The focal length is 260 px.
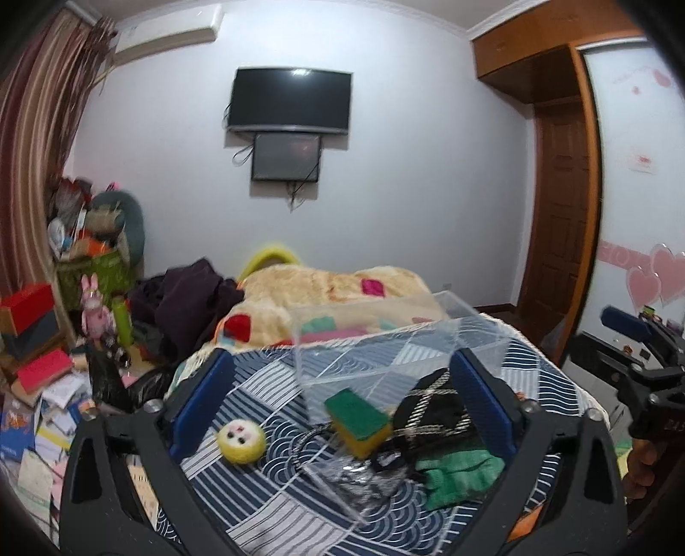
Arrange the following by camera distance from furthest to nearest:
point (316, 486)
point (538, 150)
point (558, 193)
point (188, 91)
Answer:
point (538, 150) > point (558, 193) > point (188, 91) > point (316, 486)

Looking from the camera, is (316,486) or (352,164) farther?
(352,164)

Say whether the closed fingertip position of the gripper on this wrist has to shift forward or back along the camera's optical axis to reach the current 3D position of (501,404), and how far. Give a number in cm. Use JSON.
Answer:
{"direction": "back", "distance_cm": 6.3}

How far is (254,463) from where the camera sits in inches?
8.00

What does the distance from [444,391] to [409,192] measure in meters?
1.66

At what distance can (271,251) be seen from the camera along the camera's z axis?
5.165 feet

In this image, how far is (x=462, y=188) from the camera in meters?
1.76

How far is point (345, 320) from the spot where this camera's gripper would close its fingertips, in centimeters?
27.2

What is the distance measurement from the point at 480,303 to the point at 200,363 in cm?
229.5

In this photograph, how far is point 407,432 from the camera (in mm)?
194

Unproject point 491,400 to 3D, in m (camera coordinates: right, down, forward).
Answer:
(0.051, 0.042, 0.072)

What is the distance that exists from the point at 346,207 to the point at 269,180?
20.03 inches

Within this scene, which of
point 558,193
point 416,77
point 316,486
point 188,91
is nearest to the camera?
point 316,486

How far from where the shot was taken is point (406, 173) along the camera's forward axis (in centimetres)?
163.8

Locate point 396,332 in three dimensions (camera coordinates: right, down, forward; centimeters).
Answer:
(9.1, 9.6, 43.8)

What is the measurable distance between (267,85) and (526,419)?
173.3cm

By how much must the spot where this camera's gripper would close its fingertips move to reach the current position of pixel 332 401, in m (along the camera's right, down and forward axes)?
(-0.010, 0.084, 0.099)

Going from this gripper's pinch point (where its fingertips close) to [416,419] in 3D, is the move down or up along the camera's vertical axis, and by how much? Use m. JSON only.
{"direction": "down", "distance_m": 0.091}

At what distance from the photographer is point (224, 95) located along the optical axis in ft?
4.02

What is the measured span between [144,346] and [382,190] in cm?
155.3

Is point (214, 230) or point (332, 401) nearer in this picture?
point (332, 401)

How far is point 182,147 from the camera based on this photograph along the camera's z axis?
1.26 m

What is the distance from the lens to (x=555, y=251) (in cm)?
167.5

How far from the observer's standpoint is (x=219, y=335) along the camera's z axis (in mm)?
631

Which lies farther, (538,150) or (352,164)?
(538,150)

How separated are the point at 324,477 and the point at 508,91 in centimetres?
271.4

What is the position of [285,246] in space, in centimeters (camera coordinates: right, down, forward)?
(-35.8, -19.1, 160.9)
